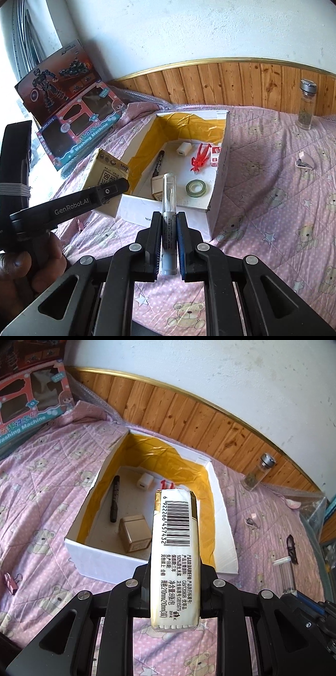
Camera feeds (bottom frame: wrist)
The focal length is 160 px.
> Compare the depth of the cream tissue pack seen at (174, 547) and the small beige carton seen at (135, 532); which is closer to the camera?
The cream tissue pack sits closer.
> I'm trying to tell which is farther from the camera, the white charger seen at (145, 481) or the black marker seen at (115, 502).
The white charger is farther.
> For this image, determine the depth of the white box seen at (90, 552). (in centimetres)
It's 15.1 cm away.
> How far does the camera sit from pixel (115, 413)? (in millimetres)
It's about 578 mm away.
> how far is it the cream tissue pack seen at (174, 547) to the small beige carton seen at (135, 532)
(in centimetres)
Estimated: 19.8 cm.
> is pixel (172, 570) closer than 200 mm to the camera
Yes
